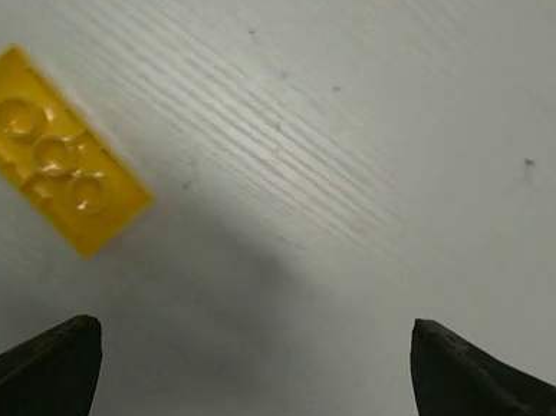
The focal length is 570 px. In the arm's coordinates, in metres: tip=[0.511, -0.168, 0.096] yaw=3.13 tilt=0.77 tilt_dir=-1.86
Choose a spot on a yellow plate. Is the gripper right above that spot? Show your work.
Yellow plate: pixel (13, 114)
Where the gripper would land: (212, 282)
Error right in the picture ≈ -0.065 m
Error up in the picture ≈ 0.060 m
Picture right, in the arm's axes = (cos(yaw), sin(yaw)) = (cos(3.13), sin(3.13)) = (-1.000, 0.012)
Picture up, in the arm's axes = (-sin(yaw), cos(yaw)) = (-0.012, -1.000)
Move = error right × picture right + error up × picture up = -0.065 × (-1.000, 0.012) + 0.060 × (-0.012, -1.000) = (0.064, -0.061) m
Target = tip + move = (0.511, -0.168) + (0.064, -0.061) = (0.575, -0.229) m
Distance to move = √(0.064² + (-0.061)²) = 0.088 m
Lined up (within 0.02 m)? 0.088 ≥ 0.02, so no
